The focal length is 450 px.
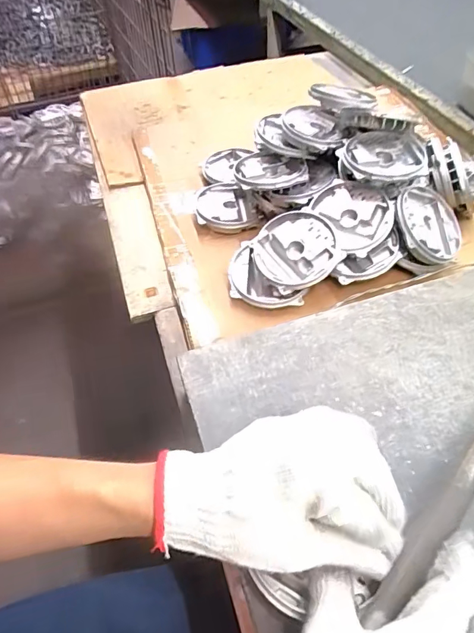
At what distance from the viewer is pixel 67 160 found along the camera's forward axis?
143.6cm

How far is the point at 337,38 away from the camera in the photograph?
121.1 centimetres

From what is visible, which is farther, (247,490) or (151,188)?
(151,188)

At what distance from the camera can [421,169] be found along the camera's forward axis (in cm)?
59.2

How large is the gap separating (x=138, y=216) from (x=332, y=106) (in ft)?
1.18

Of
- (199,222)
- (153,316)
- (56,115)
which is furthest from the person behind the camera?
(56,115)

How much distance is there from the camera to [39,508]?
11.36 inches

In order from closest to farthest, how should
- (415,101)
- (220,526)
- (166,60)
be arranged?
(220,526), (415,101), (166,60)

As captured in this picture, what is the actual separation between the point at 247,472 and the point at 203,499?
0.103ft

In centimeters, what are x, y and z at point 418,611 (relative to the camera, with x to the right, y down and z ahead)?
(10.4, 16.8, 26.1)

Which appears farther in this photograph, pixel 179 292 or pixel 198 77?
pixel 198 77

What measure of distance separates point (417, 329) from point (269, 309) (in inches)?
7.32

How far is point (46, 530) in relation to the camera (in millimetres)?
292

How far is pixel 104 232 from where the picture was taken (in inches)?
56.42

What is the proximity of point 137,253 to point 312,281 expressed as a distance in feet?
0.94

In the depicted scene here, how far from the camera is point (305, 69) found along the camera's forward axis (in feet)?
3.75

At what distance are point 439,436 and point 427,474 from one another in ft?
0.13

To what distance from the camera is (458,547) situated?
0.29 m

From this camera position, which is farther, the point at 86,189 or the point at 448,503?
the point at 86,189

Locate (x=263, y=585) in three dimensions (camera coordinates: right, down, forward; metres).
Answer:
(0.018, 0.181, 0.310)

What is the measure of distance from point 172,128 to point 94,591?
0.80 metres

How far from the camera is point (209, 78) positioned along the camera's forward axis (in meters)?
1.09

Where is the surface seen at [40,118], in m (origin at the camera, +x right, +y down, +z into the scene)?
(-0.690, -0.696, 1.588)
